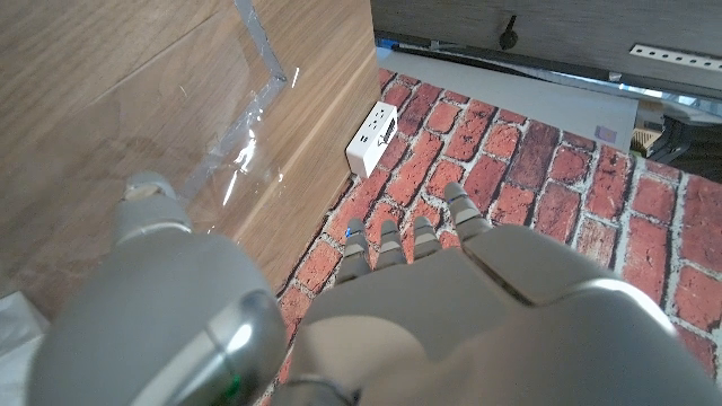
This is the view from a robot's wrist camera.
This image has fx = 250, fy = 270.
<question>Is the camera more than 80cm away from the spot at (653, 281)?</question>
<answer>nope</answer>
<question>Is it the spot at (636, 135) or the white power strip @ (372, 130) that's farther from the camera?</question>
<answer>spot at (636, 135)</answer>
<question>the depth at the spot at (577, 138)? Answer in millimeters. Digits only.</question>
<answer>534</answer>
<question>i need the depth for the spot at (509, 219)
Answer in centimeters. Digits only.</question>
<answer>47.7</answer>
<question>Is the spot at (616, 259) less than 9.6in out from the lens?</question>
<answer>nope</answer>
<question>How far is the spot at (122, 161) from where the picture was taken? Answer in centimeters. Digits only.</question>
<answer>21.0</answer>
